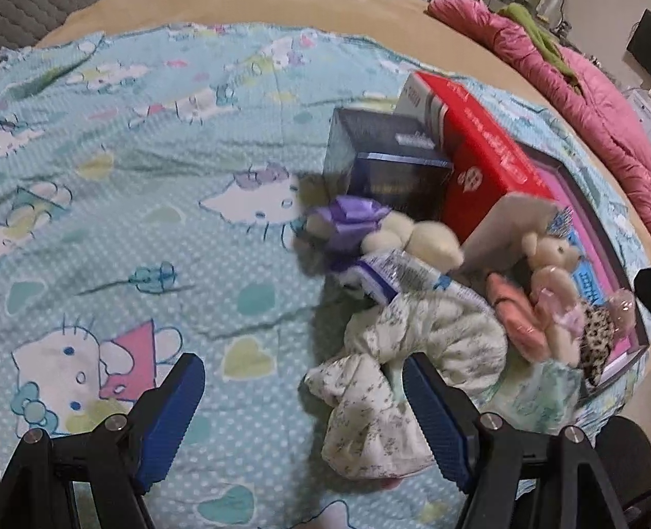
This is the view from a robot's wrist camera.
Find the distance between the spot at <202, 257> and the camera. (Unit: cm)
18.4cm

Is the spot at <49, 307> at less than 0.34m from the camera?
yes

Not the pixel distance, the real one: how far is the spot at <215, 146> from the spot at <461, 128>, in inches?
7.8in

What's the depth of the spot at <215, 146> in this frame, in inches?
9.7in

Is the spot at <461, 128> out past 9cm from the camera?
yes

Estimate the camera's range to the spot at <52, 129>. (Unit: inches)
8.3in

